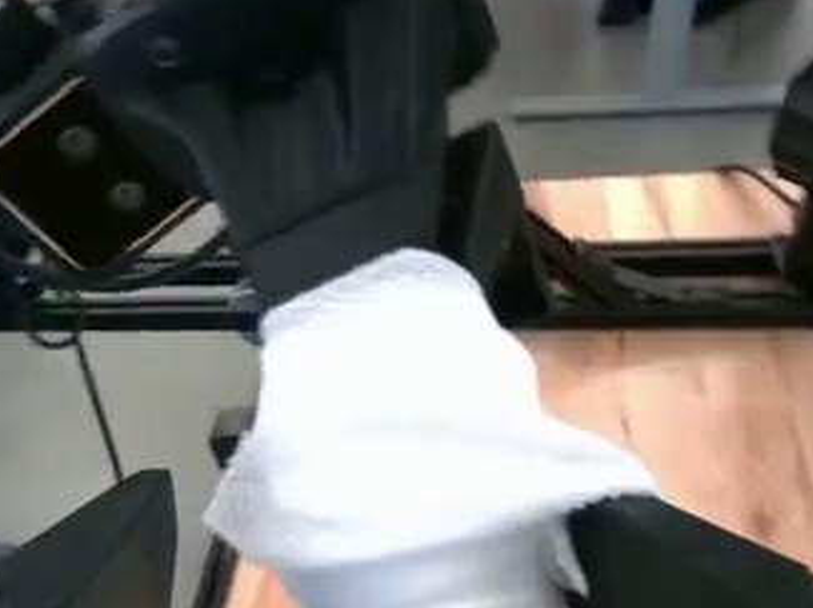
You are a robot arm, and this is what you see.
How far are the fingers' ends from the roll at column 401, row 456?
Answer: 0.018 m
